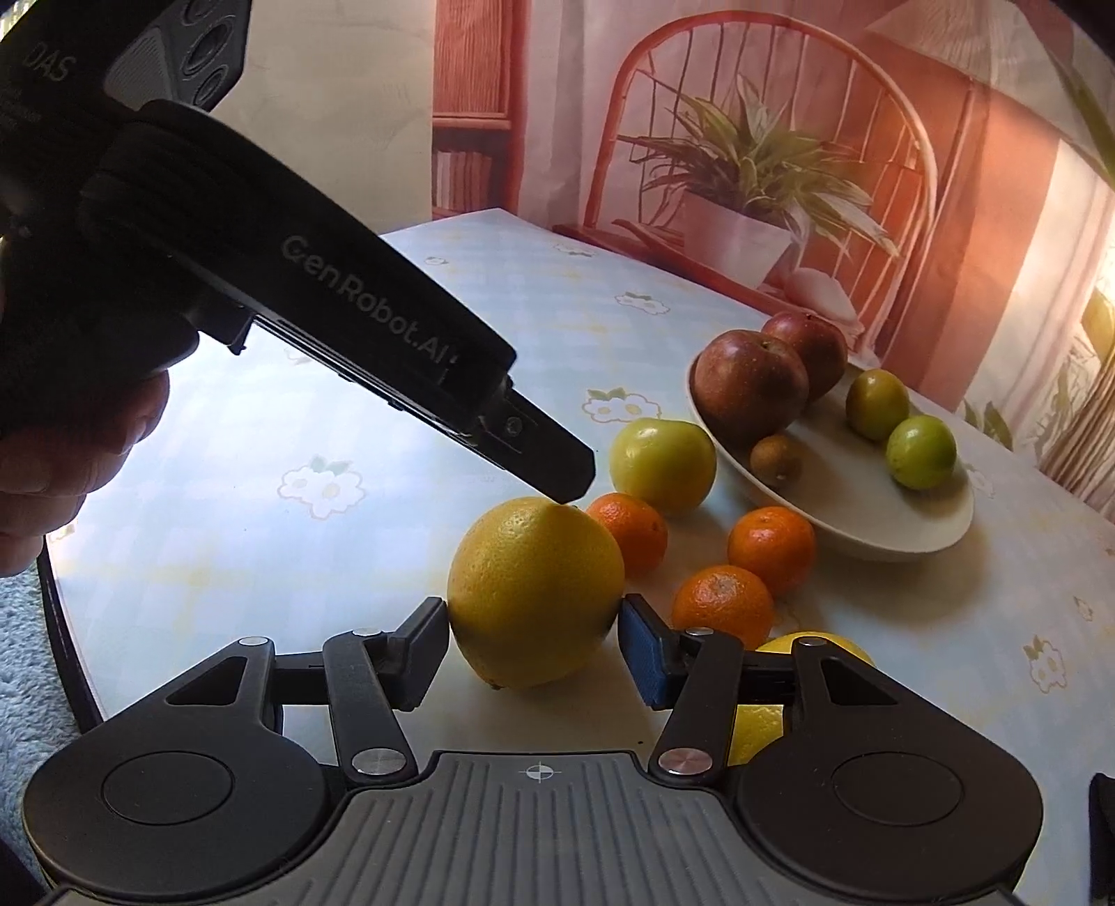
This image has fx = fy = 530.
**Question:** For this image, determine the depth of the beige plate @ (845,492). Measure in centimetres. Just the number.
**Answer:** 26.1

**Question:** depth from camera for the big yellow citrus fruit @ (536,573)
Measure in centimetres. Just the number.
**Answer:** 12.6

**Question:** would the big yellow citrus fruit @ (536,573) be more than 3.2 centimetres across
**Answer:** Yes

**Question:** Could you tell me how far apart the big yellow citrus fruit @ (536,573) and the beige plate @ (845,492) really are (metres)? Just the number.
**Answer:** 0.225

